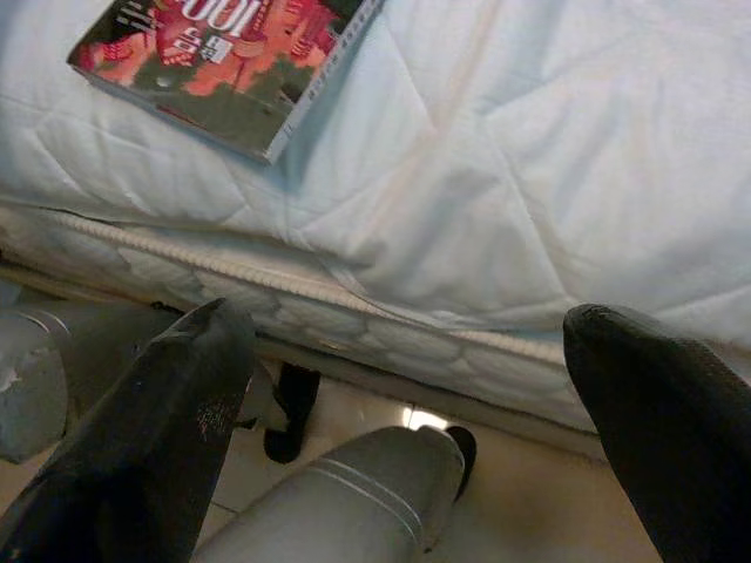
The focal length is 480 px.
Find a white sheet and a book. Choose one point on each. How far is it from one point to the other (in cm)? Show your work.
White sheet: pixel (514, 161), depth ≈ 20.3 cm
Book: pixel (236, 69), depth ≈ 23.1 cm
Offset in the image plane ≈ 13.8 cm
Depth offset = 23.1 − 20.3 = 2.8 cm
Straight-line distance = √(offset in the image plane² + depth offset²) = √(13.8² + 2.8²) = 14.1 cm
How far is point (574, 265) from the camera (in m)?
0.21
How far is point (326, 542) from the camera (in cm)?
19.3
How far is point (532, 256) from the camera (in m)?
0.21
